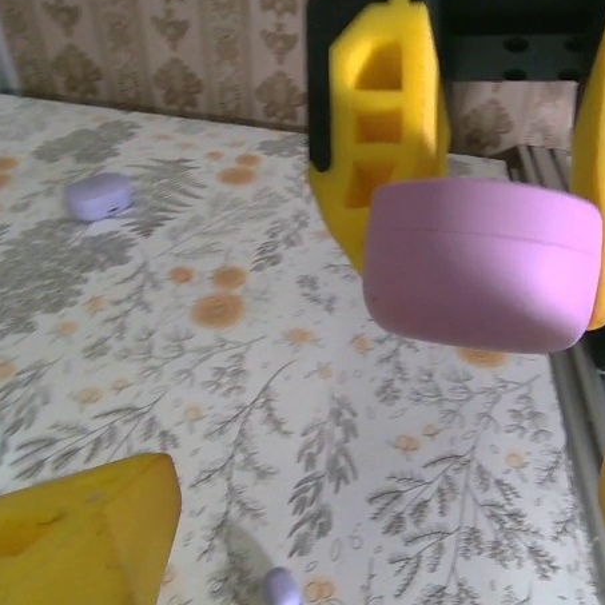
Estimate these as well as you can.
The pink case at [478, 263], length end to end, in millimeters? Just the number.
38
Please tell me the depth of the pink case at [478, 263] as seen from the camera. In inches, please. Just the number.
3
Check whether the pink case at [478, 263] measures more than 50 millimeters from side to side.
no
